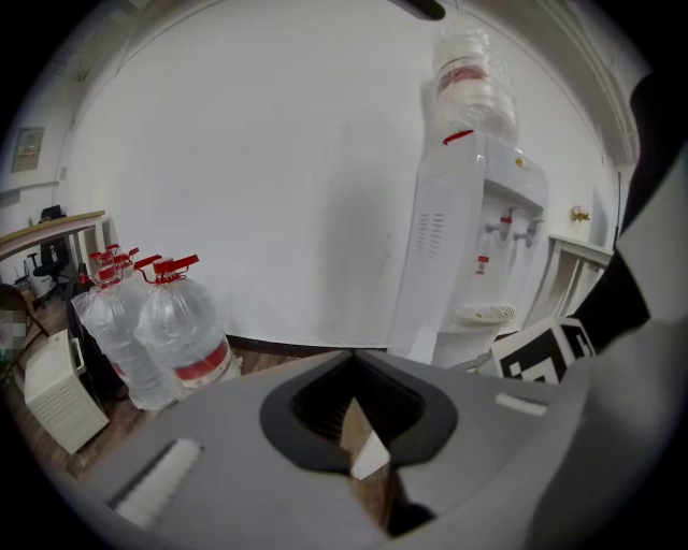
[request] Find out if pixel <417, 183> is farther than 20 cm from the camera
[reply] Yes
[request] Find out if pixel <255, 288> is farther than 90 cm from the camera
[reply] No
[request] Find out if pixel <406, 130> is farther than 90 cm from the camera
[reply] No
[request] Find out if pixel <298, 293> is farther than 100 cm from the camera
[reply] No
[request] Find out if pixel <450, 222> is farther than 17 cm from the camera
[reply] Yes
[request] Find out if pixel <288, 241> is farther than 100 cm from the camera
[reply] No
